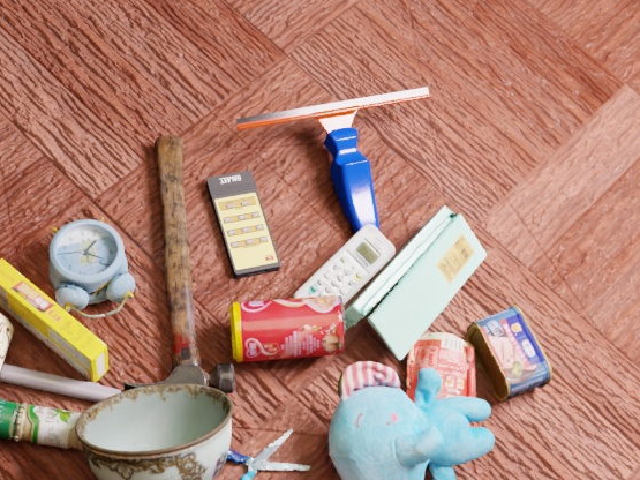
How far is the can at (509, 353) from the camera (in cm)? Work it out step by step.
Edges: (490, 315), (528, 391)
Physical size ≈ 9.8 cm
Size in the image = √((528 − 490)² + (391 − 315)²) = 85 px
Focal length ≈ 1060 px
Distance = focal length × physical size / size in the image = 1060 × 9.8 / 85 = 122.2 cm
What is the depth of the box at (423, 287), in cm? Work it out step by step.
Edges: (467, 222), (376, 333)
Physical size ≈ 16.7 cm
Size in the image = √((467 − 376)² + (333 − 222)²) = 144 px
Distance = focal length × physical size / size in the image = 1060 × 16.7 / 144 = 122.9 cm
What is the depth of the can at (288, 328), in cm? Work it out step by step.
Edges: (231, 334), (345, 325)
Physical size ≈ 12.7 cm
Size in the image = √((345 − 231)² + (334 − 325)²) = 114 px
Distance = focal length × physical size / size in the image = 1060 × 12.7 / 114 = 118.1 cm
